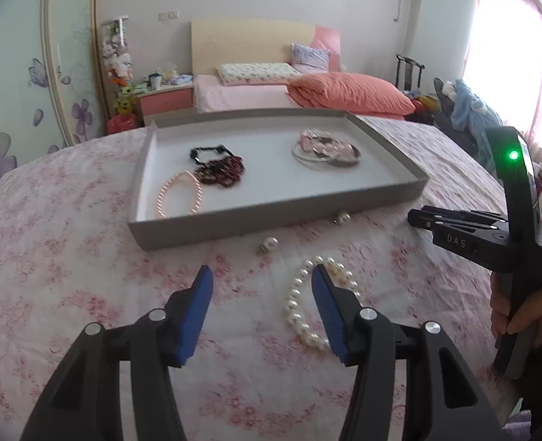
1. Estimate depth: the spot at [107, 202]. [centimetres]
20.7 centimeters
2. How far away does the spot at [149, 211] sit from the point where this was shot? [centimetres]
20.0 centimeters
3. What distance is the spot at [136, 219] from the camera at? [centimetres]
16.4 centimeters
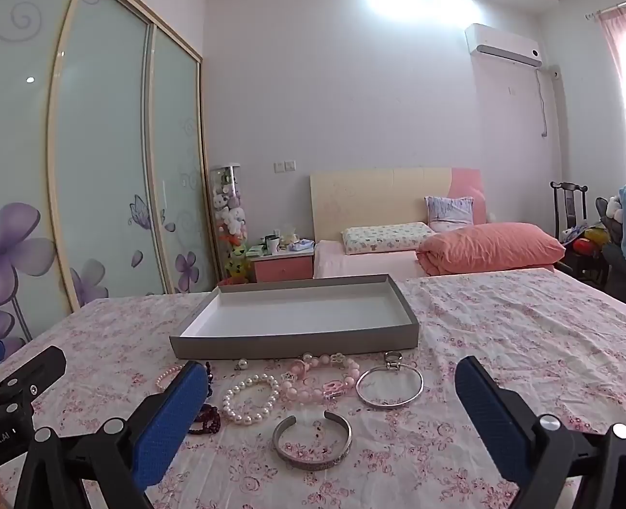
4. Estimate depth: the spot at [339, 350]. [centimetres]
34.3 centimeters
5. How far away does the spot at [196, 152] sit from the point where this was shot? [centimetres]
222.7 centimeters
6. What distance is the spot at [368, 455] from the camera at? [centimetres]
19.4 centimeters
